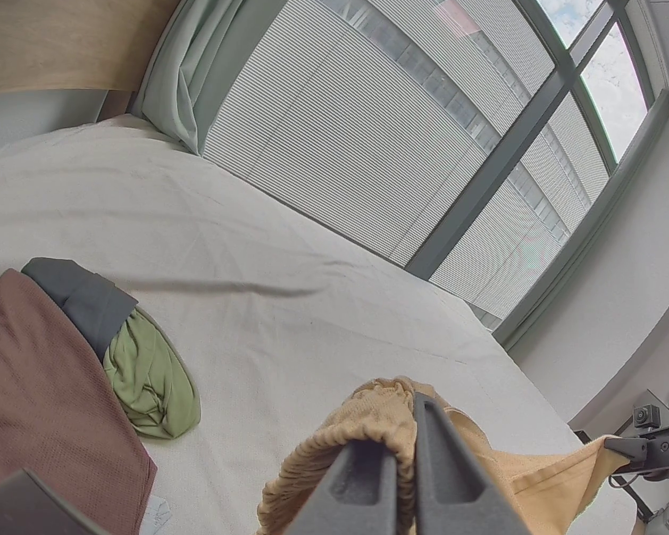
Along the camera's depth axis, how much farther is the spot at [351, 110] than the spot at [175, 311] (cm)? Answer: 70.4cm
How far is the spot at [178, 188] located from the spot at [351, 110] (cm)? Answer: 78.7cm
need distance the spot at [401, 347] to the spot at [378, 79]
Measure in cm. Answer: 109.2cm
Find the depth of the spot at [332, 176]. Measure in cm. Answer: 124.0cm
